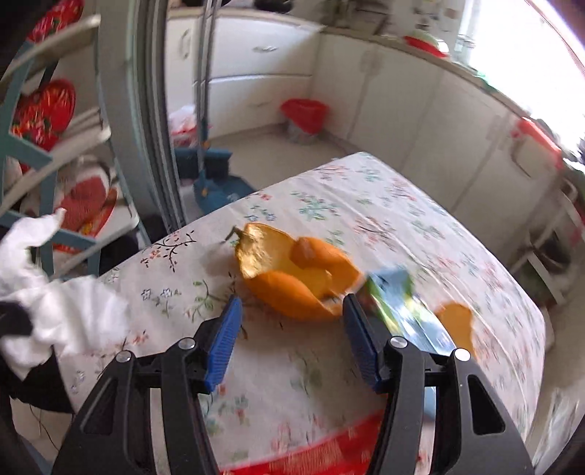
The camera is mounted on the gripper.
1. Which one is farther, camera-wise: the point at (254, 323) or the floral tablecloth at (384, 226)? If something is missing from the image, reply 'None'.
the floral tablecloth at (384, 226)
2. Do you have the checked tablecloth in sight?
no
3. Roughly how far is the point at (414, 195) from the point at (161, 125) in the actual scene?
51.4 cm
